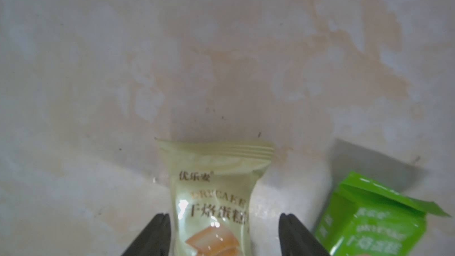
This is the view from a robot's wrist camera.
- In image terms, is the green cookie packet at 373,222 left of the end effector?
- no
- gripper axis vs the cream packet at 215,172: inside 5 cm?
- yes
